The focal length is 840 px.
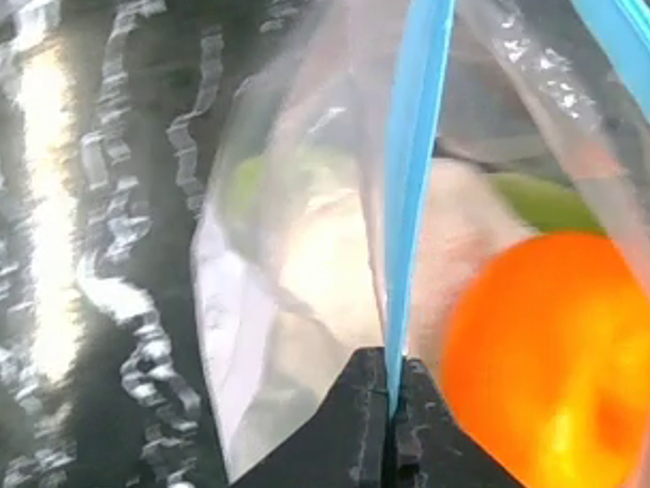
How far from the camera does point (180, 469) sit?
38.4cm

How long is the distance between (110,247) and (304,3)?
0.412 feet

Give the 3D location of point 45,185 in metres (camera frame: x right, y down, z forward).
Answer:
(-0.109, -0.023, 0.340)

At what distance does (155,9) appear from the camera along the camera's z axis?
0.33m

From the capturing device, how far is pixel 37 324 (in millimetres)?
357

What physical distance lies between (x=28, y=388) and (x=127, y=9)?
163mm

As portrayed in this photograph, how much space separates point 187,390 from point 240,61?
14.4 cm

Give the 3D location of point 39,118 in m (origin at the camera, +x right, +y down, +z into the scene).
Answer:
(-0.109, -0.048, 0.332)

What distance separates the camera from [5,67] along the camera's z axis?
0.33 m

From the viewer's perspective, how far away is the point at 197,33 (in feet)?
1.08

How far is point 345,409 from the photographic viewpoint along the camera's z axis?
116 millimetres

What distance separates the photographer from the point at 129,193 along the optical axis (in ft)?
1.13

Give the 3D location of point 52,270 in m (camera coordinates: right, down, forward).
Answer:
(-0.110, 0.011, 0.350)

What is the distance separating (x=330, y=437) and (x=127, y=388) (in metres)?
0.28

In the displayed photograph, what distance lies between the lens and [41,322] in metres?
0.36

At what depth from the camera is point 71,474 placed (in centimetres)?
37.8
